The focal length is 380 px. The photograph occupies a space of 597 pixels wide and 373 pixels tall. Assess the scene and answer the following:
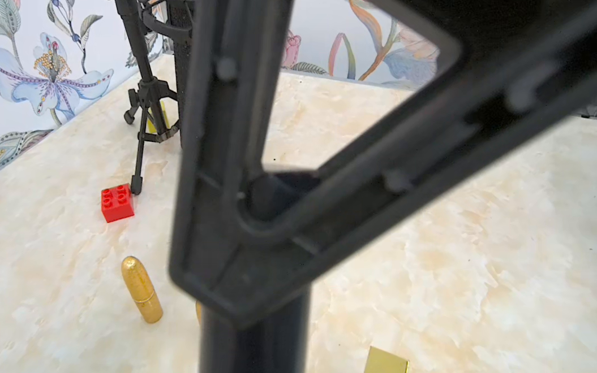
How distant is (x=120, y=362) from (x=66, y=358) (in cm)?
5.1

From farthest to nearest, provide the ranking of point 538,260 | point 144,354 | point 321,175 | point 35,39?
point 35,39 > point 538,260 > point 144,354 > point 321,175

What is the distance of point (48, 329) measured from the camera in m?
0.32

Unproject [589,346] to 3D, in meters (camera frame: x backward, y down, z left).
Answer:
(-0.320, 0.117, -0.220)

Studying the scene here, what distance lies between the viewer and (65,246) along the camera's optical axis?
15.36 inches

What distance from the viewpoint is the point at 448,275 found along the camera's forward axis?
36.6 centimetres

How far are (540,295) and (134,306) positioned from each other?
14.17 inches

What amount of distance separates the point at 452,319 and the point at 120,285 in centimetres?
30.4

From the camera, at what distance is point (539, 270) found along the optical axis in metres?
0.37

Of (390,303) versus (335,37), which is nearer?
(390,303)

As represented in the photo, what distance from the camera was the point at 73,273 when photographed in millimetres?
364

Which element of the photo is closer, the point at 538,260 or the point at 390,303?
the point at 390,303

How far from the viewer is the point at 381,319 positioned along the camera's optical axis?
13.12 inches

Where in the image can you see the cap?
[250, 354]

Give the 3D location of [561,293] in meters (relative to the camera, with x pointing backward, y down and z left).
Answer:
(-0.354, 0.087, -0.221)

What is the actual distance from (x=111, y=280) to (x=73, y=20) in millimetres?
449

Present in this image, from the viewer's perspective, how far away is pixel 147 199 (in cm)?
44.2

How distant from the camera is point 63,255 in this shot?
381 millimetres
